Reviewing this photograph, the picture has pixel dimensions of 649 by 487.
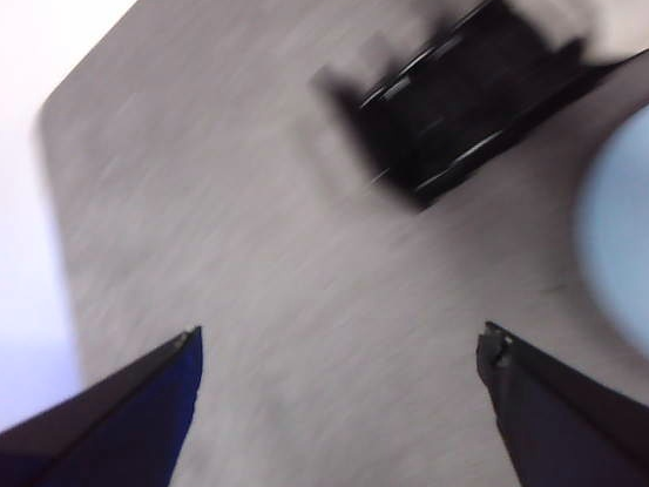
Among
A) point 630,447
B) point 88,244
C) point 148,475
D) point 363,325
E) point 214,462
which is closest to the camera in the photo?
point 630,447

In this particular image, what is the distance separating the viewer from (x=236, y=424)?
0.495 metres

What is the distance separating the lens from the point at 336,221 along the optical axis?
489 mm

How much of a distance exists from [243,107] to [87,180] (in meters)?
0.273

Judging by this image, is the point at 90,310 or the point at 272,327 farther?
the point at 90,310

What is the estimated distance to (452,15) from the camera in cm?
47.3

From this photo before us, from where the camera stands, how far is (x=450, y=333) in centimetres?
40.3

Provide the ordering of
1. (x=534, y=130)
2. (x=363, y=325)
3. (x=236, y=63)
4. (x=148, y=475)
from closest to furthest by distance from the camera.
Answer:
(x=148, y=475), (x=534, y=130), (x=363, y=325), (x=236, y=63)

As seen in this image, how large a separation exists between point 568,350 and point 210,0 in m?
0.585

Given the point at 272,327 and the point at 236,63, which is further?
the point at 236,63

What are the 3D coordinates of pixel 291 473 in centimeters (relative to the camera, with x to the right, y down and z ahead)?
(-2.7, 19.1, 44.9)

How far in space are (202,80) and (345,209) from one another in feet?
0.934

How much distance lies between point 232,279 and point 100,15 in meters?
0.464

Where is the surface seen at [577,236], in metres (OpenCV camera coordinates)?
(0.179, -0.005, 0.371)

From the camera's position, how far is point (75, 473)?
0.263 feet

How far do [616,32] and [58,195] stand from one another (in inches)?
27.76

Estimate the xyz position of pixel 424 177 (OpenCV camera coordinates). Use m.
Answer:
(0.079, -0.052, 0.419)

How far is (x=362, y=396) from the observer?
0.431 meters

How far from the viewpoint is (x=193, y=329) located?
55.3 cm

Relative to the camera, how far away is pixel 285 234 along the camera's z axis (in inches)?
20.39

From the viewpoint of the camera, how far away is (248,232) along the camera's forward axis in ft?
1.786

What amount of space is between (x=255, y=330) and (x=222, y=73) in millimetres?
313

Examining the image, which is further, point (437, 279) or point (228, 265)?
point (228, 265)
